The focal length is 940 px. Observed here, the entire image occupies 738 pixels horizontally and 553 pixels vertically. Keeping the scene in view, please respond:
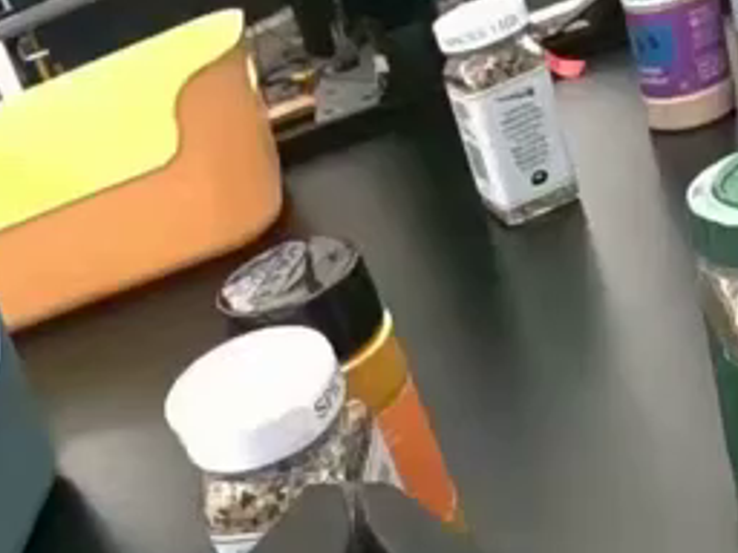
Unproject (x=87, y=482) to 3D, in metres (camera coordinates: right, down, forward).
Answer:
(-0.132, 0.096, 0.419)

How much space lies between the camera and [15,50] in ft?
3.825

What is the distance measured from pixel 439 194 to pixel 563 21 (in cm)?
22.2

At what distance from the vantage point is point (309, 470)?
224mm

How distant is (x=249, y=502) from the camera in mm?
225

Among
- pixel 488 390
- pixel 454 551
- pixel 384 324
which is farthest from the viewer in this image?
pixel 488 390

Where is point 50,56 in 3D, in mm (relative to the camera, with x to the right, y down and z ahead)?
(-404, -278, 1167)

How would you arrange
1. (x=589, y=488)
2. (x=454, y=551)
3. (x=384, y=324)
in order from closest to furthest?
1. (x=454, y=551)
2. (x=384, y=324)
3. (x=589, y=488)

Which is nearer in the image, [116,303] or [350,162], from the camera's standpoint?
[116,303]

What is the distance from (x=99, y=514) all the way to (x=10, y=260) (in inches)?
9.51

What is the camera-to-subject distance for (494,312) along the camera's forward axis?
43.6 cm

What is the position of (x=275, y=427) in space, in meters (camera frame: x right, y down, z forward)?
(-0.022, 0.035, 0.215)

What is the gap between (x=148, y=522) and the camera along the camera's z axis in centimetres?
37.7

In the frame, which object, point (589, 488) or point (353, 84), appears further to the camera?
point (353, 84)

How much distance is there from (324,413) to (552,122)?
30.6 cm

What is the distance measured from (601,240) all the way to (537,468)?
16.1 centimetres

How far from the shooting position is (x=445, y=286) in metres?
0.474

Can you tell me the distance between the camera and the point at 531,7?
86.5cm

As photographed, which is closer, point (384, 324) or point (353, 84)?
point (384, 324)

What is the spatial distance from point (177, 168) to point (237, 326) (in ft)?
1.040

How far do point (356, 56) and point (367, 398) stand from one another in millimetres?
592

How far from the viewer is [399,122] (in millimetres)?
718

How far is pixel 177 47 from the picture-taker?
0.699 m
